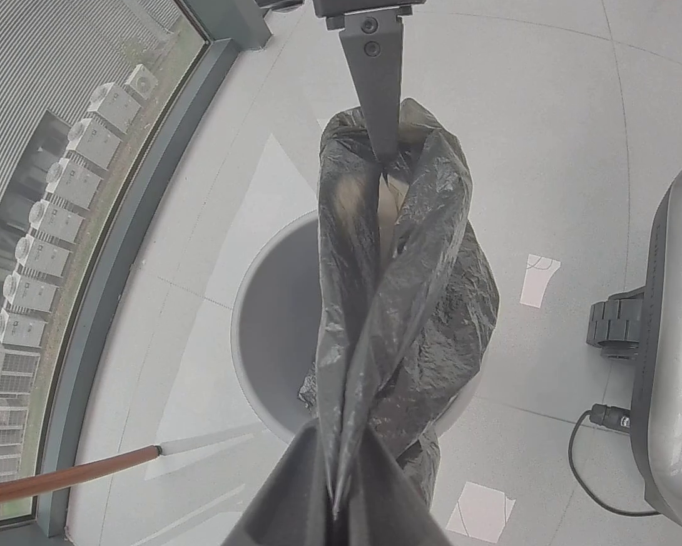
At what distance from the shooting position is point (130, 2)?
494 millimetres

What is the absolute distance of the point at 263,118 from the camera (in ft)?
2.16

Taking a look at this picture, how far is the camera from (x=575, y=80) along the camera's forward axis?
49.3cm

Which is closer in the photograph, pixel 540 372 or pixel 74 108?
pixel 540 372

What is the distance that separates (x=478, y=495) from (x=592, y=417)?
0.19 meters

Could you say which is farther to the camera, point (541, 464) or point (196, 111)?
point (196, 111)

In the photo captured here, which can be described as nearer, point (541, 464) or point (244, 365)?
point (244, 365)

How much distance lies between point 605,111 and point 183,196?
88.2 cm

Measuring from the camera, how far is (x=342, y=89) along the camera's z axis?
62.1 cm

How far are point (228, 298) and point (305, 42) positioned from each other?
2.092 feet

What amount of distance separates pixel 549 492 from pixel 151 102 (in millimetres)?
1079

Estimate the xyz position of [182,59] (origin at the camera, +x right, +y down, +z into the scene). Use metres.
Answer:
(-0.406, -0.547, 0.679)

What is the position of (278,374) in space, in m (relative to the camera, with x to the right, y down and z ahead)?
(-0.060, 0.099, 0.308)

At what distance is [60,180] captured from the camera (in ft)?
1.67

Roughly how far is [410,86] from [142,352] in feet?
2.51

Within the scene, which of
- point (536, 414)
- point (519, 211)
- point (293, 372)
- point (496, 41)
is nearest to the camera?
point (293, 372)

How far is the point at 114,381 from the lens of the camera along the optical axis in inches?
23.52

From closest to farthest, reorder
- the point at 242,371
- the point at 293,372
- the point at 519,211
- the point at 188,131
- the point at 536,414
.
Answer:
the point at 242,371 < the point at 293,372 < the point at 536,414 < the point at 519,211 < the point at 188,131

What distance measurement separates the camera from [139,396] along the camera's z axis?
1.876 feet

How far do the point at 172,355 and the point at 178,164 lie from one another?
440 millimetres

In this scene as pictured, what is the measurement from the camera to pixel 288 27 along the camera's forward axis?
0.72 meters

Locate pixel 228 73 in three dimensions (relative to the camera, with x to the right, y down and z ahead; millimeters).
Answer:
(-292, -521, 732)

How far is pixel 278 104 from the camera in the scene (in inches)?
25.84
